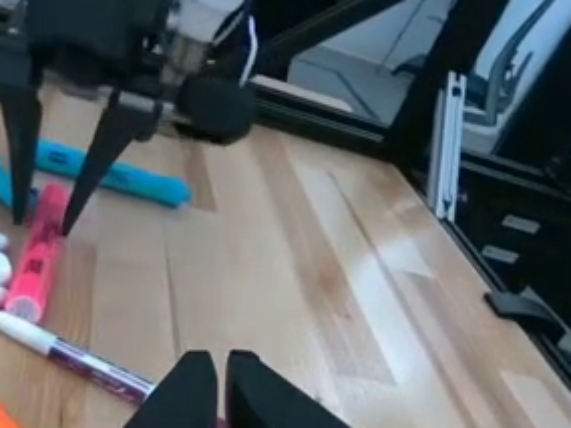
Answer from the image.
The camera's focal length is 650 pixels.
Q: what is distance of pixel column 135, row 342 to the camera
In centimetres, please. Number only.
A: 31.3
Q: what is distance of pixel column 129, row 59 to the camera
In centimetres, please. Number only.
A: 32.7
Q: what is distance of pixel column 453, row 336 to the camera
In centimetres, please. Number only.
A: 45.4
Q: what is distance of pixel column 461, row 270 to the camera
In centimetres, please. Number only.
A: 55.9
